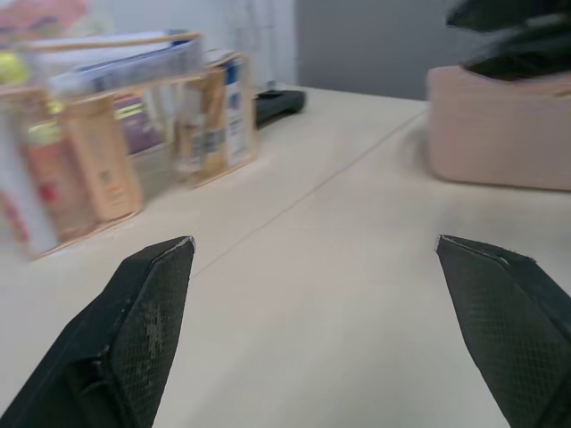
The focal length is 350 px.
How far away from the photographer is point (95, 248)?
1.087ft

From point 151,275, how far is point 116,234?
31.4cm

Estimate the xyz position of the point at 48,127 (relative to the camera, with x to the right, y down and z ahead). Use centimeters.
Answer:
(-19.9, -7.2, 29.2)

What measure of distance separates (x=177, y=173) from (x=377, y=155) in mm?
252

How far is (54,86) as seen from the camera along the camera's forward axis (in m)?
0.265

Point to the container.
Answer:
(500, 125)

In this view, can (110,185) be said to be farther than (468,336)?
Yes

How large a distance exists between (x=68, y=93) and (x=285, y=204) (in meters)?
0.213

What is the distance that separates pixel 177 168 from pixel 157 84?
113 mm

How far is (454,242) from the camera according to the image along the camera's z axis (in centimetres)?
9.0

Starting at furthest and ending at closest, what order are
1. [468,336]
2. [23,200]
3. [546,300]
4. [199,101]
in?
[199,101], [23,200], [468,336], [546,300]

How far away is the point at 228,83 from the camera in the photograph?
40.5 centimetres

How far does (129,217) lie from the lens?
0.369 m

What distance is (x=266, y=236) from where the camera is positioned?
32.4 centimetres

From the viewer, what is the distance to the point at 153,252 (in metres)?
0.079

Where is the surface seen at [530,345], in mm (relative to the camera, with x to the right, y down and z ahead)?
(44, 24, 63)

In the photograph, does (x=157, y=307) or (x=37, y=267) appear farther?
(x=37, y=267)

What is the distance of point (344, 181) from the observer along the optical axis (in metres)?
0.405
